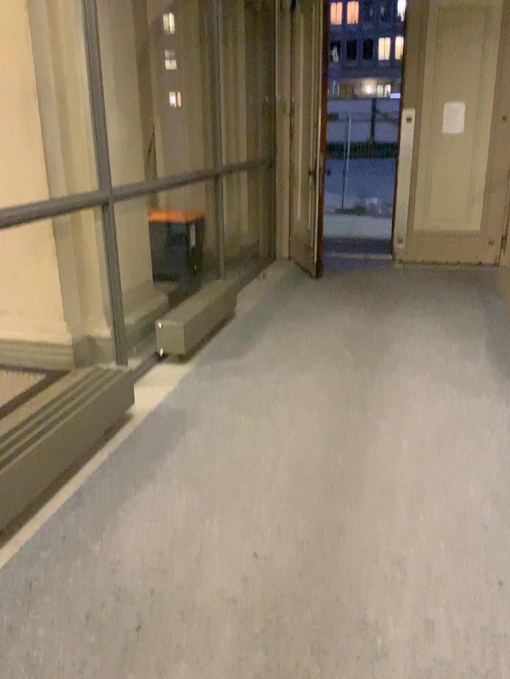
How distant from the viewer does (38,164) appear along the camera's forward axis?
3823 millimetres

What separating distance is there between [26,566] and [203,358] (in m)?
2.28

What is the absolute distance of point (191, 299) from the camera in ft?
14.8

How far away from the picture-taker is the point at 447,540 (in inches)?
94.1

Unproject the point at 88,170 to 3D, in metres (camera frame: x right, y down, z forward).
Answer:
(-1.07, -1.09, 4.00)

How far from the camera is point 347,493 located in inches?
107

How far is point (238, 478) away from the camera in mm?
2835

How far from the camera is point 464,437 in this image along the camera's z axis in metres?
3.20

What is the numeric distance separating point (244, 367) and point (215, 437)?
1046 millimetres

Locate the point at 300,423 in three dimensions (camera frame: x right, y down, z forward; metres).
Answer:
(0.25, 0.45, 3.38)

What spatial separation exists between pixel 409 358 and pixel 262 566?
2422mm

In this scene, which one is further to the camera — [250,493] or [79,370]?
[79,370]

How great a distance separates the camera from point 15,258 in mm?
3996

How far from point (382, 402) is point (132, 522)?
5.61ft

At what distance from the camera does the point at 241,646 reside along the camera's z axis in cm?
191

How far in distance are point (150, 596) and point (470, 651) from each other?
103cm

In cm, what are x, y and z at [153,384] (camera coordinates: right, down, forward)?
(-63, 28, 386)

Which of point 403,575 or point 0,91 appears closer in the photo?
point 403,575

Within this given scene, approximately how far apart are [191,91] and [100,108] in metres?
1.18

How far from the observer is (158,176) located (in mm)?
4780

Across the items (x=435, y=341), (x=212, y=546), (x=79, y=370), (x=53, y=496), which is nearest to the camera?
(x=212, y=546)

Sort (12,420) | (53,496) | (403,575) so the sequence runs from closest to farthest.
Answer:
(403,575) → (53,496) → (12,420)

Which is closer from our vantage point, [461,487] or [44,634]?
[44,634]
